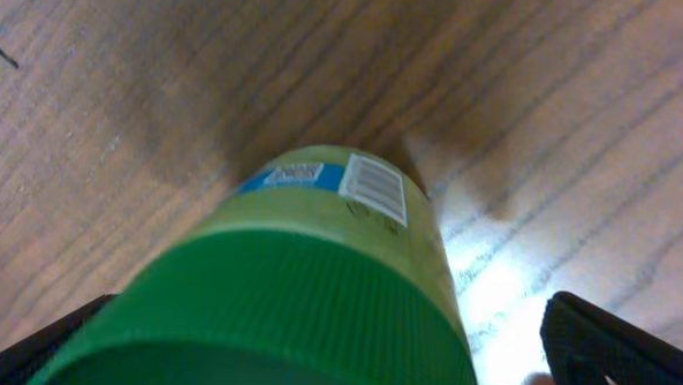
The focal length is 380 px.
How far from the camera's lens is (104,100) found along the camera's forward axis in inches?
4.75

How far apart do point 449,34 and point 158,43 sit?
0.280 feet

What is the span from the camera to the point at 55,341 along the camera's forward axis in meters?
0.065

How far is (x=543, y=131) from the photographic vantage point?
0.106 metres

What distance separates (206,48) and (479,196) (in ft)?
0.307

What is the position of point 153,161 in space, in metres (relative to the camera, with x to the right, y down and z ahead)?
(-0.064, -0.010, 0.126)

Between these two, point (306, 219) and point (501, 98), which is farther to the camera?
point (501, 98)

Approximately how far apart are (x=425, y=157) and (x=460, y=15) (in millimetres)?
40

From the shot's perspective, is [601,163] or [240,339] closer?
[240,339]

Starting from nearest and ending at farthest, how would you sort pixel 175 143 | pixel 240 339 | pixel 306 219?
pixel 240 339, pixel 306 219, pixel 175 143

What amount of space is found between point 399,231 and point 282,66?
0.209ft

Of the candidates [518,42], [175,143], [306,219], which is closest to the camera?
[306,219]

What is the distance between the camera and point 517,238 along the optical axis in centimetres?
11.7

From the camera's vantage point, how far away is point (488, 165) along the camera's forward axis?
11.1cm

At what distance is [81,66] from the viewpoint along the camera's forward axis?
0.386 ft

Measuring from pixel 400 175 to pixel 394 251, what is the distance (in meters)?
0.047

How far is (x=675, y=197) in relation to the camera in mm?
107

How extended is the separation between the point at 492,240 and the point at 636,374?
6.0 cm

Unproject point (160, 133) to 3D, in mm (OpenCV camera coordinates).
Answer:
(-59, -19, 122)

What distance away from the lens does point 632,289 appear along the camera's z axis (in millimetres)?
118

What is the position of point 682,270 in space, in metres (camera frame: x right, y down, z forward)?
(0.104, 0.024, 0.114)

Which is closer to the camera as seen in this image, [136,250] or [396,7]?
[396,7]

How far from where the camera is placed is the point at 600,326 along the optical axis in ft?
0.230
